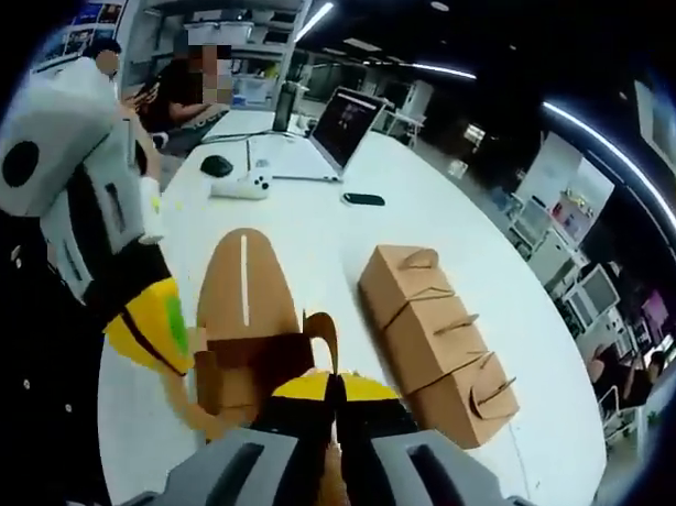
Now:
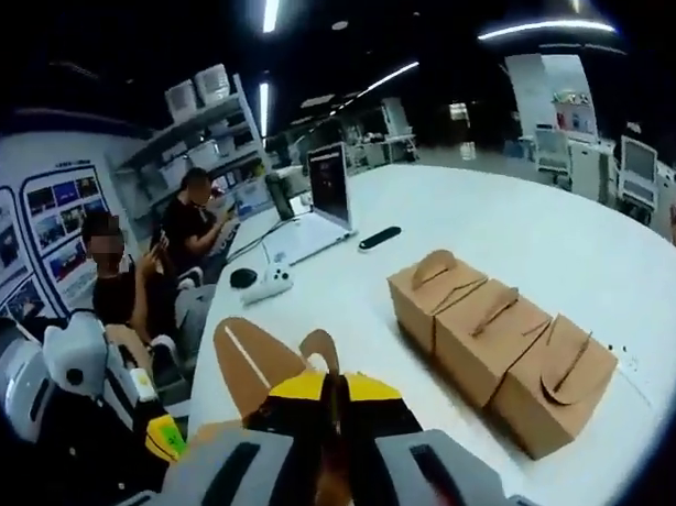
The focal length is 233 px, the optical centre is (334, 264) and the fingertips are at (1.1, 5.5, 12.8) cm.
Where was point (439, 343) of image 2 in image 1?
[397, 324]
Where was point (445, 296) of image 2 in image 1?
[422, 289]
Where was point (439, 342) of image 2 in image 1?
[397, 323]
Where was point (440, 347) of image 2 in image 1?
[395, 327]
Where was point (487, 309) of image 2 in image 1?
[453, 320]
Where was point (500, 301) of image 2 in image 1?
[462, 318]
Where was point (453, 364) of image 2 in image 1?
[400, 346]
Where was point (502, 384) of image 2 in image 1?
[439, 381]
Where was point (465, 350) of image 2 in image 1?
[425, 341]
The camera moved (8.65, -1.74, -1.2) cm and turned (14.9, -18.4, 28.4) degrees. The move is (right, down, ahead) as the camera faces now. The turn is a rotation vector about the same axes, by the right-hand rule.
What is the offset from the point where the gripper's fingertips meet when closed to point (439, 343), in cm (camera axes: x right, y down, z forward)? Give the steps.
In image 1: (397, 324)
Lens distortion: noticeable, but triangulation still works here
Corrected for the turn = (397, 324) rotated by (-14.9, 18.4, -28.4) degrees = (544, 339)
Shift in x = 544 - 439 = 105 px
Pixels from centre = 544 - 334 = 210 px
Depth = (focal length · move right - pixels from centre · move ahead) / shift = (233 · 8.65 - 210 · (-1.2)) / 105 = (2015.45 - (-252)) / 105 = 2267.45 / 105 = 21.6 cm
Right of the camera ≈ 11.1 cm
Down from the camera ≈ 8.3 cm
From the fingertips = (right, down, depth) - fingertips = (11.1, 8.3, 21.6) - (1.1, 5.5, 12.8) = (10.0, 2.8, 8.8) cm
Is that point where the fingertips would close? no
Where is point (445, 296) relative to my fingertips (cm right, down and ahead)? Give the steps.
In image 1: (422, 289)
Lens distortion: small
Corrected for the turn = (422, 289) rotated by (-14.9, 18.4, -28.4) degrees = (546, 284)
Shift in x = 546 - 445 = 101 px
Pixels from centre = 546 - 334 = 212 px
Depth = (focal length · move right - pixels from centre · move ahead) / shift = (233 · 8.65 - 212 · (-1.2)) / 101 = (2015.45 - (-254.4)) / 101 = 2269.85 / 101 = 22.5 cm
Right of the camera ≈ 11.8 cm
Down from the camera ≈ 3.4 cm
From the fingertips = (right, down, depth) - fingertips = (11.8, 3.4, 22.5) - (1.1, 5.5, 12.8) = (10.7, -2.1, 9.7) cm
Is that point where the fingertips would close? no
